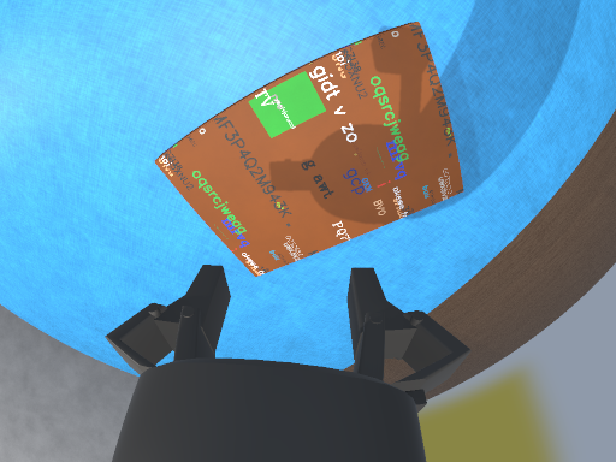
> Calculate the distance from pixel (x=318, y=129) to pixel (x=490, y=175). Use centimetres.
20.5 centimetres
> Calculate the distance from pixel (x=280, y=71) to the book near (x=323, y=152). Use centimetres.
7.6 centimetres
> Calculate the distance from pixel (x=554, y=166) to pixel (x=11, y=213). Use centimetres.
79.4 centimetres
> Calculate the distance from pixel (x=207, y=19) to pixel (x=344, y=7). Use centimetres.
10.7 centimetres
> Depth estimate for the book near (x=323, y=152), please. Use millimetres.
220 millimetres
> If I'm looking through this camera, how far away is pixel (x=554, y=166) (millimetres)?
246 millimetres
